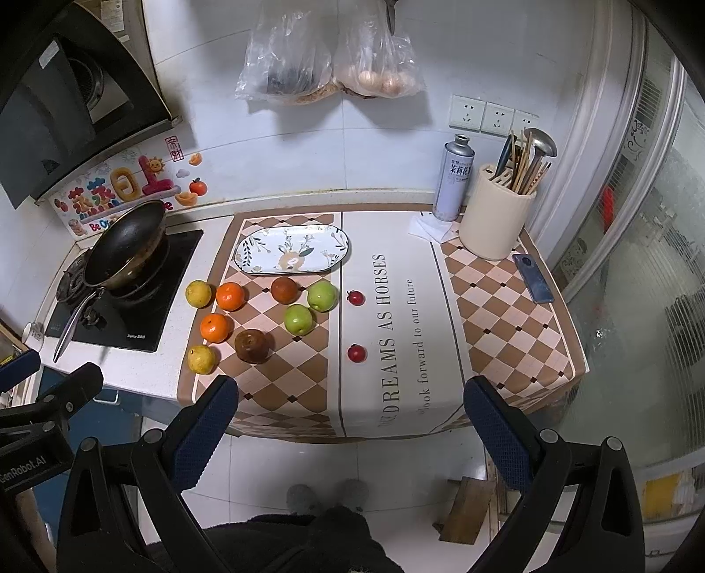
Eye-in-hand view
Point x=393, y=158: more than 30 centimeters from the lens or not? Yes
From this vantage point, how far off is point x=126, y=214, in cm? Approx. 59.9 centimeters
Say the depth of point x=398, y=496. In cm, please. Approx. 92.9 centimeters
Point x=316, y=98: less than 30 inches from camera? Yes
